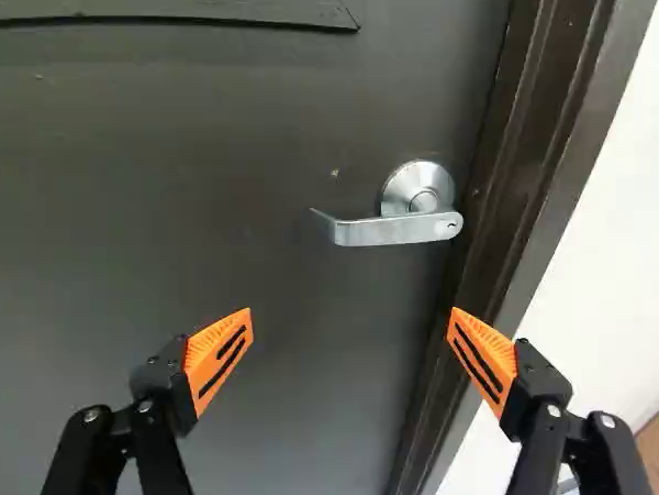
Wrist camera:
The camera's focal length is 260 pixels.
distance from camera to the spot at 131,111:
22.5 centimetres.
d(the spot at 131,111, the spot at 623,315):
66.5 centimetres.
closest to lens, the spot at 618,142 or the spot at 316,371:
The spot at 618,142.
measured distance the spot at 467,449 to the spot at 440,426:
16.3 centimetres.
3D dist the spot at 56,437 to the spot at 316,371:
38.9 centimetres.
